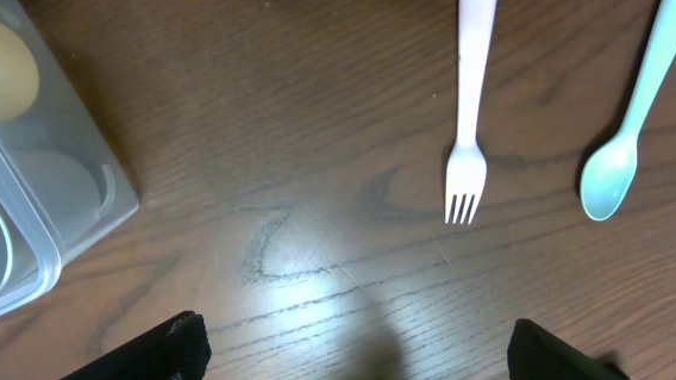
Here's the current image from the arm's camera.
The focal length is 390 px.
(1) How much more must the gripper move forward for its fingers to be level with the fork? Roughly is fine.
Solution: 161 mm.
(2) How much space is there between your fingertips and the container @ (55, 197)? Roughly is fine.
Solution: 176 mm.
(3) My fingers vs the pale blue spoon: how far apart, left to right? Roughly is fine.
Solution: 164 mm right.
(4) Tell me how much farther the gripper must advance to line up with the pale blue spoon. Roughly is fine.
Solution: 162 mm.
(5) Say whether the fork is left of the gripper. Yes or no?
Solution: No.
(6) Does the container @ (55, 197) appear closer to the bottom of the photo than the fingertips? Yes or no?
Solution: No.
